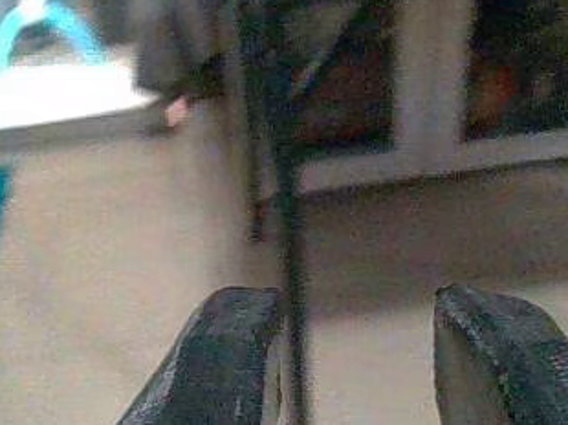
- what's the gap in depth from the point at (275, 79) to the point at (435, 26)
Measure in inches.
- 22.7 inches
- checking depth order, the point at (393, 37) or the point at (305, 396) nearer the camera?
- the point at (305, 396)
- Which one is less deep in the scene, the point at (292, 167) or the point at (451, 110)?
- the point at (292, 167)
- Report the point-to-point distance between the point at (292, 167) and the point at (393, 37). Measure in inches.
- 23.9 inches
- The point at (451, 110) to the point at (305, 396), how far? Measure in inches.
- 25.9 inches
